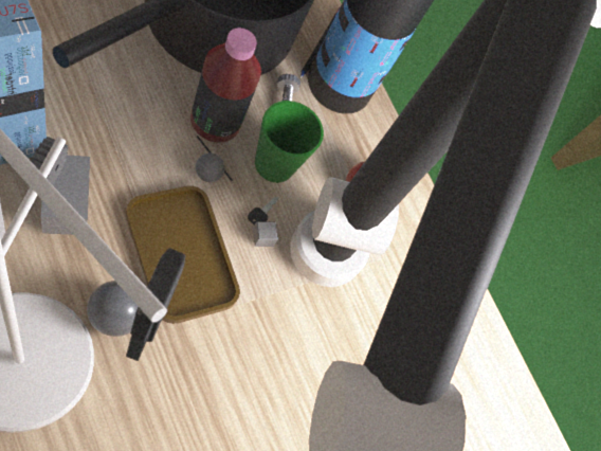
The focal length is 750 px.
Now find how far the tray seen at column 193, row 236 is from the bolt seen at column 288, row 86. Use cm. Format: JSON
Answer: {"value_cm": 23.5}
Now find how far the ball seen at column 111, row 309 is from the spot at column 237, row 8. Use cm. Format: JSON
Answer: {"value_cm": 45.4}
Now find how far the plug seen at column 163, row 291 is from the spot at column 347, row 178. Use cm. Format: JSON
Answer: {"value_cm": 61.1}
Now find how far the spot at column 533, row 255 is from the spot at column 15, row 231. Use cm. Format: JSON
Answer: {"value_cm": 180.4}
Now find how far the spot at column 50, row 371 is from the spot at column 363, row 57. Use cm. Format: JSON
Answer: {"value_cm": 47.9}
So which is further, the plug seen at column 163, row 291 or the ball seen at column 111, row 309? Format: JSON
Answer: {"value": "ball"}
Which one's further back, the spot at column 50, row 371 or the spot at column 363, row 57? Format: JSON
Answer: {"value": "spot at column 363, row 57"}
